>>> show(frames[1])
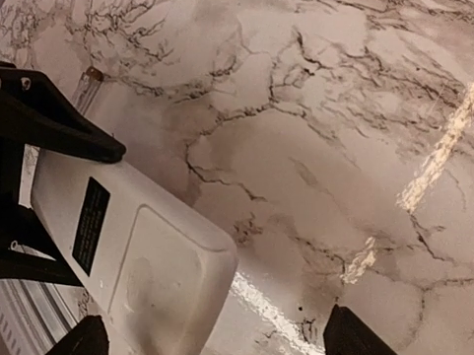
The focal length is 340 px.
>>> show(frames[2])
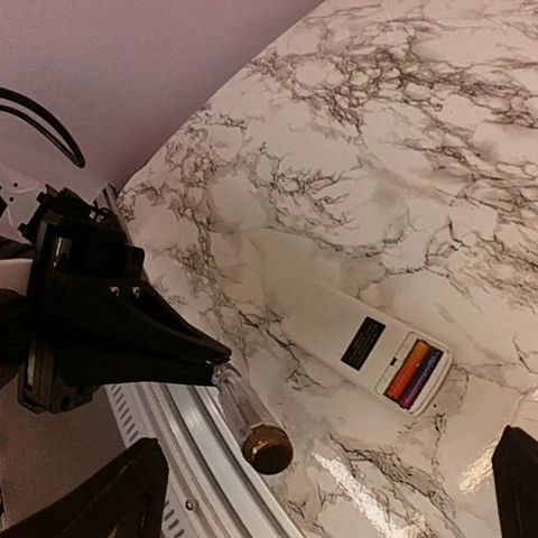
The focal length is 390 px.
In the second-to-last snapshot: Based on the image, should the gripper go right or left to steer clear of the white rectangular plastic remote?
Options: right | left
right
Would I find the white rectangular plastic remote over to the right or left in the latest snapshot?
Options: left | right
right
